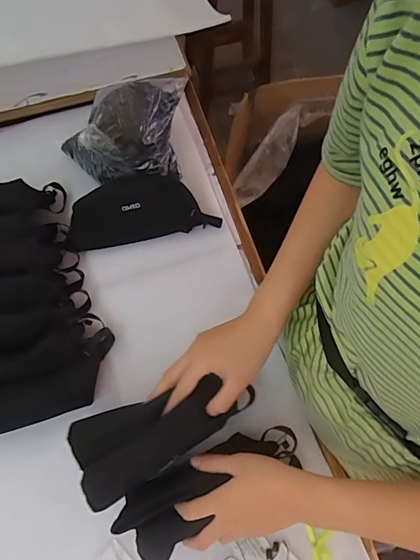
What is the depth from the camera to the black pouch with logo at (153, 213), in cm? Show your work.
Edges: (67, 244), (219, 217)
True span across the line of sight ≈ 23.2 cm
Apparent span = √((219 − 67)² + (244 − 217)²) = 154 px
Focal length ≈ 420 px
Depth = focal length × true span ÷ apparent span = 420 × 23.2 ÷ 154 = 63.3 cm
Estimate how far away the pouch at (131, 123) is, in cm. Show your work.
Edges: (61, 149), (173, 149)
True span across the line of sight ≈ 16.7 cm
Apparent span = 173 − 61 = 112 px
Depth = focal length × true span ÷ apparent span = 420 × 16.7 ÷ 112 = 62.6 cm
